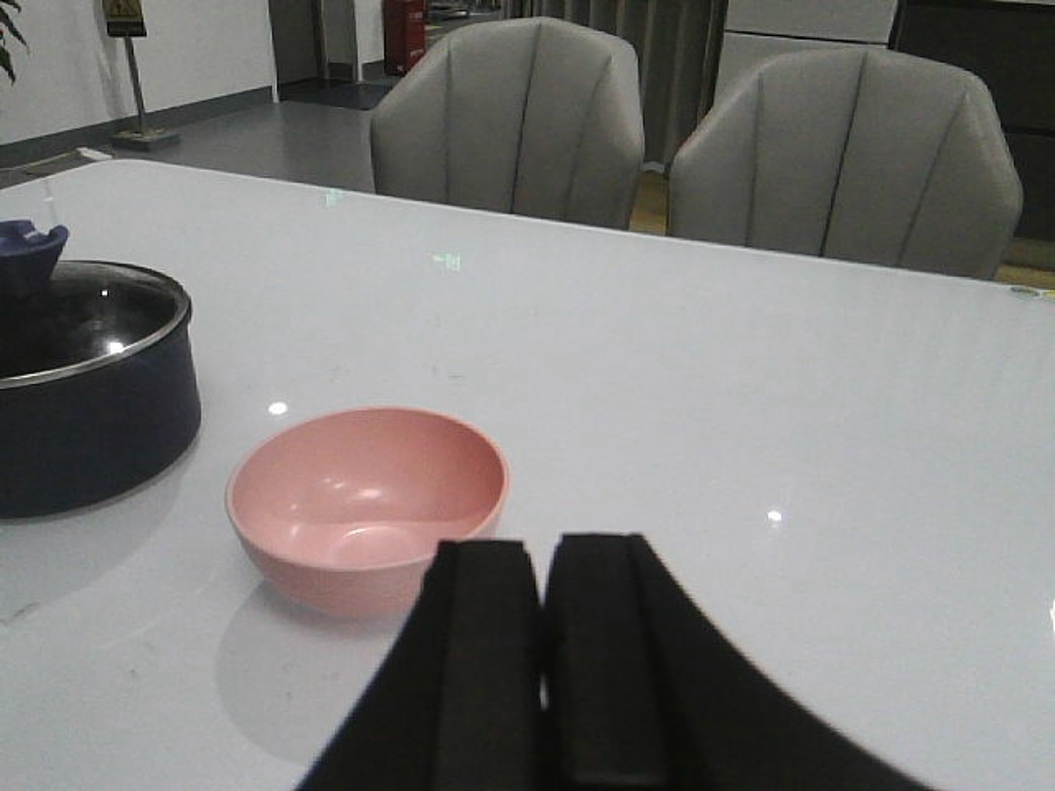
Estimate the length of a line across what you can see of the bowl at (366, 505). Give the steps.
Physical size ≈ 13.1 cm
Edge pixels: (269, 583), (457, 419)
Size in pixels = √((457 - 269)² + (583 - 419)²) = 249 px
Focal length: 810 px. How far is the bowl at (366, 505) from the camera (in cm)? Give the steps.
Depth = focal length · physical size / size in pixels = 810 · 13.1 / 249 = 42.6 cm
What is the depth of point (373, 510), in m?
0.444
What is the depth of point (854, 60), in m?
1.192
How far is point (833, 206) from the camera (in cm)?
120.9
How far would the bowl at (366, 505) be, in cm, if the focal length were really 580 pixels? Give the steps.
Depth = focal length · physical size / size in pixels = 580 · 13.1 / 249 = 30.5 cm
